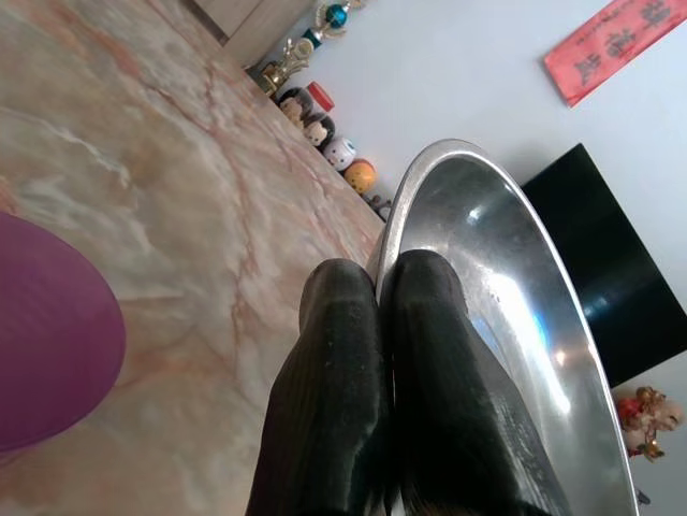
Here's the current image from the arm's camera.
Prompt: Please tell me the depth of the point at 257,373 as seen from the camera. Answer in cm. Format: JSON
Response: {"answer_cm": 31.4}

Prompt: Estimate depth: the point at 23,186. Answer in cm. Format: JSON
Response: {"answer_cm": 25.5}

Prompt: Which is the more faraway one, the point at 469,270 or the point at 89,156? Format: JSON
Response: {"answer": "point at 89,156"}

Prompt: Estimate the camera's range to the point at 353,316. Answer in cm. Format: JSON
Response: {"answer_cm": 7.3}

